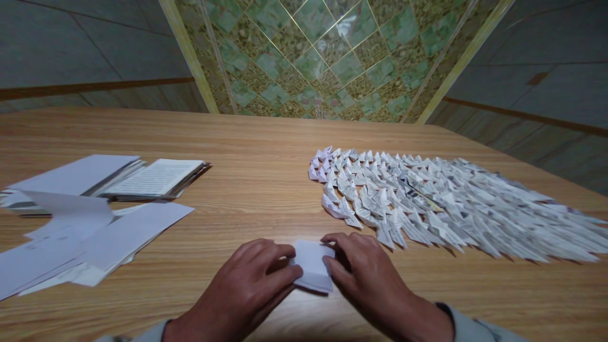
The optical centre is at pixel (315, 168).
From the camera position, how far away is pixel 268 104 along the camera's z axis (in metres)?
2.029

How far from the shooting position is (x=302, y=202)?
341 mm

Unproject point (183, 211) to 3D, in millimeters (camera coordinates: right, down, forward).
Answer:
(-264, 113, 299)

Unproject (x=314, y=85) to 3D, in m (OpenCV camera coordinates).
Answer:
(-0.017, -1.344, 1.821)

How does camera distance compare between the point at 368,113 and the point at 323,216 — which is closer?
the point at 323,216

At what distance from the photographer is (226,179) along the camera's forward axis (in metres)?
0.388

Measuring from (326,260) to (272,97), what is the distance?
230.6 cm

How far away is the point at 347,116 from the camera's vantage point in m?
2.165

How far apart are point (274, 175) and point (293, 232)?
201mm

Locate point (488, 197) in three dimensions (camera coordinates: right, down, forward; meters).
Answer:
(0.435, 0.096, 0.376)

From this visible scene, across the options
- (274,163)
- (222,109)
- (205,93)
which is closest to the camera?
(274,163)

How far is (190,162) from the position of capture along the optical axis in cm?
38.8

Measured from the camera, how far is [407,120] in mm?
2273

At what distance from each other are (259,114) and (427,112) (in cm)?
239.4

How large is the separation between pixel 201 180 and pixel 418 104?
2694 mm

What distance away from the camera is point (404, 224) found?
0.970 ft

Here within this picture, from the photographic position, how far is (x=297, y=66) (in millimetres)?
1697

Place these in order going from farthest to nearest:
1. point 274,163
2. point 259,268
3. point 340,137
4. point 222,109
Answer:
point 222,109
point 340,137
point 274,163
point 259,268

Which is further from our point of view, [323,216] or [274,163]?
[274,163]

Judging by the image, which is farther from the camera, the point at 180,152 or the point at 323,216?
the point at 180,152

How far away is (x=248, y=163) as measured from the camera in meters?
0.453

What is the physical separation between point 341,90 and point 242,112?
1.399 m

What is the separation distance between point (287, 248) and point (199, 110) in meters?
2.616
